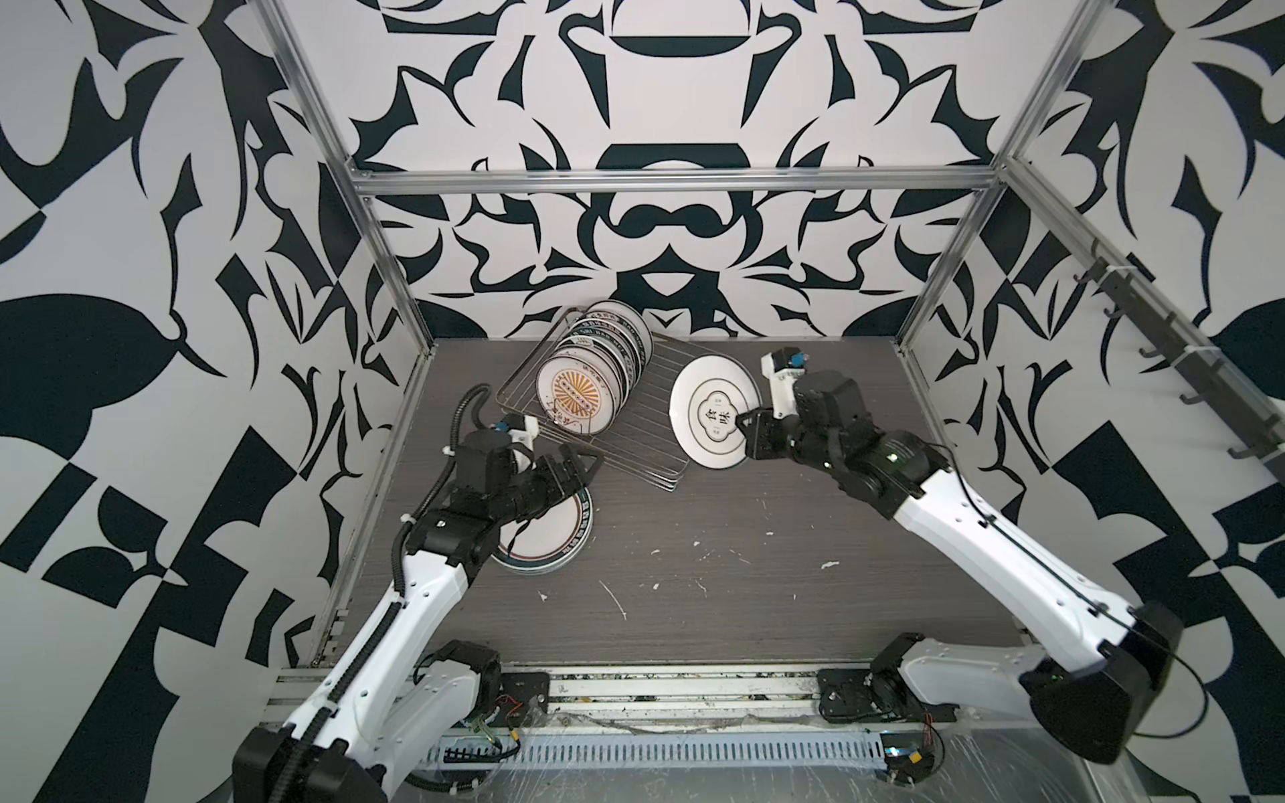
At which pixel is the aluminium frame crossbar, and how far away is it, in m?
(361, 179), 0.931 m
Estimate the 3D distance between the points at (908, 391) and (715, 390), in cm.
61.9
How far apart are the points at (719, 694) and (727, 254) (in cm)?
82.3
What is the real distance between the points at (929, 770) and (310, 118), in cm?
138.2
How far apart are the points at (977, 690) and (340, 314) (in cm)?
111.9
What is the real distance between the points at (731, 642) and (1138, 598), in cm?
56.0
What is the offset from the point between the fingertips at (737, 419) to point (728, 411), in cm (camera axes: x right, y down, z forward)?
-1.2, -1.2, 1.0
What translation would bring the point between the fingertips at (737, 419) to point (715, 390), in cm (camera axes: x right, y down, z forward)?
-3.1, -4.3, 2.3
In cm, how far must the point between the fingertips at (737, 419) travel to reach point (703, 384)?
8.2
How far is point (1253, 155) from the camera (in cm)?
56.2
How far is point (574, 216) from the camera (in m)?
1.021
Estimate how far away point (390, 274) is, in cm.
108.9
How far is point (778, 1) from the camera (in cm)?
74.8
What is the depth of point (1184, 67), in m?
0.627
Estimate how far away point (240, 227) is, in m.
0.703
